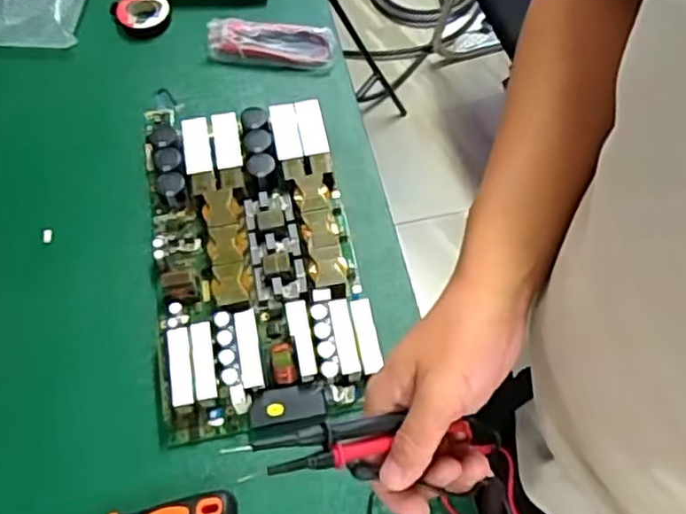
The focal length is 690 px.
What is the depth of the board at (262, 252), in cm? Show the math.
Endpoints: (247, 108), (247, 431)
Physical span ≈ 32.2 cm
Span in the image = 431 − 108 = 323 px
Depth = focal length × physical span ÷ span in the image = 690 × 32.2 ÷ 323 = 68.8 cm
